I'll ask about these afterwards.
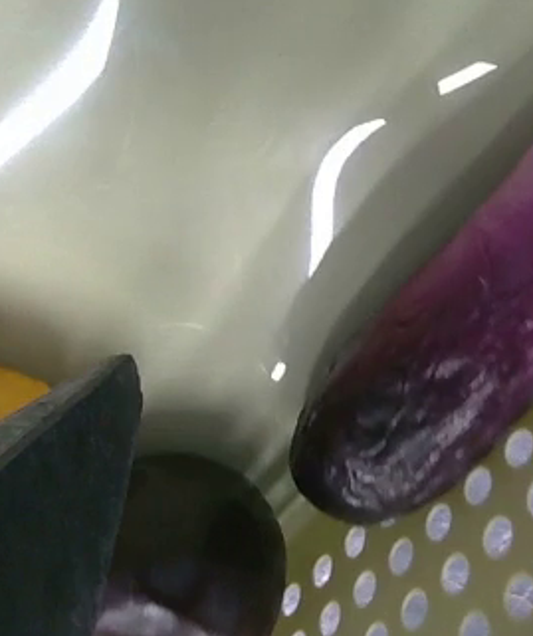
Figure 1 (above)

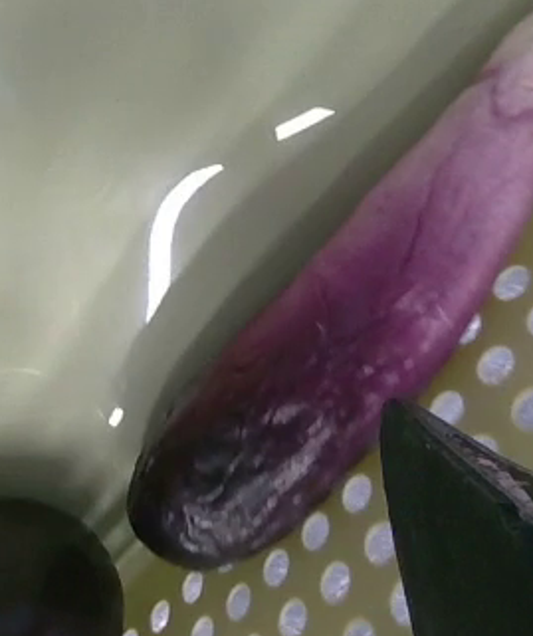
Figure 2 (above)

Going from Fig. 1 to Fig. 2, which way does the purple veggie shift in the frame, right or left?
Left.

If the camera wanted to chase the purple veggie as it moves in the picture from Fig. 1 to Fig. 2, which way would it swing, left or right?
Left.

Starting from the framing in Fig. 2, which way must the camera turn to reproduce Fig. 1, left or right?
Left.

